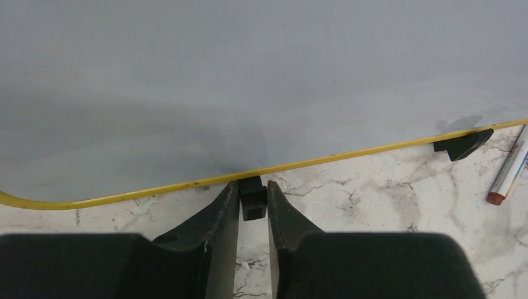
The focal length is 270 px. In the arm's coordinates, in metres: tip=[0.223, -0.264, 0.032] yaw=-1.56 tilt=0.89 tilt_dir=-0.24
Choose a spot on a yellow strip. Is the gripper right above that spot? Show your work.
Yellow strip: at (17, 204)
Spot straight below the gripper: (253, 186)
Gap right in the image: about -0.116 m
Gap up in the image: about -0.007 m
Image right, in the arm's axes = (cos(yaw), sin(yaw)) = (cos(-1.56), sin(-1.56)) = (0.011, -1.000)
Image up, in the arm's axes = (-sin(yaw), cos(yaw)) = (1.000, 0.011)
Move = gap right * image right + gap up * image up = -0.116 * (0.011, -1.000) + (-0.007) * (1.000, 0.011) = (-0.008, 0.116) m
Target = tip + move = (0.223, -0.264) + (-0.008, 0.116) = (0.215, -0.148) m
Distance to move = sqrt((-0.008)^2 + 0.116^2) = 0.116 m
Lined up (within 0.02 m)? 0.116 >= 0.02, so no
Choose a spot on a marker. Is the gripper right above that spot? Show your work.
Marker: at (512, 167)
Spot straight below the gripper: (253, 186)
Gap right in the image: about 0.226 m
Gap up in the image: about 0.005 m
Image right, in the arm's axes = (cos(yaw), sin(yaw)) = (cos(-1.56), sin(-1.56)) = (0.011, -1.000)
Image up, in the arm's axes = (-sin(yaw), cos(yaw)) = (1.000, 0.011)
Move = gap right * image right + gap up * image up = 0.226 * (0.011, -1.000) + 0.005 * (1.000, 0.011) = (0.007, -0.226) m
Target = tip + move = (0.223, -0.264) + (0.007, -0.226) = (0.230, -0.490) m
Distance to move = sqrt(0.007^2 + (-0.226)^2) = 0.226 m
Lined up (within 0.02 m)? 0.226 >= 0.02, so no
